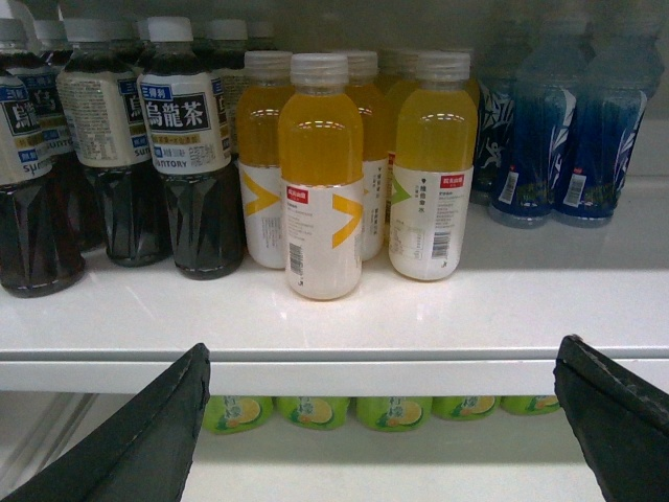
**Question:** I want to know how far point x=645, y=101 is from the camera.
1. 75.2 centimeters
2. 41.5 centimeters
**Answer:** 2

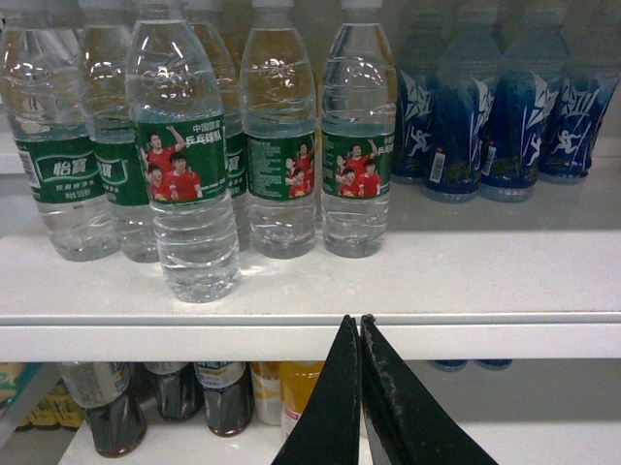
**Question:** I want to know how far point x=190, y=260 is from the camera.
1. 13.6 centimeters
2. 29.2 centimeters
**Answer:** 2

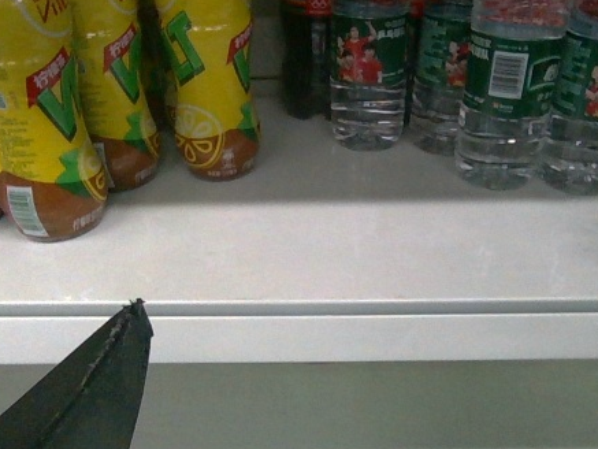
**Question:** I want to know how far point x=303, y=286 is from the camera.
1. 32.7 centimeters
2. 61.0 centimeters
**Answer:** 1

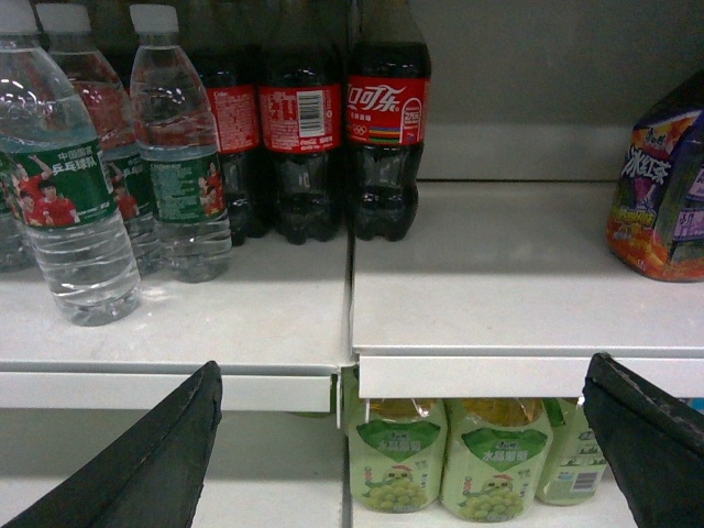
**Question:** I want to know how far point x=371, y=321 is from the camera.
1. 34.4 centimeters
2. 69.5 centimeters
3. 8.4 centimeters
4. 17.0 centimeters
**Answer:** 1

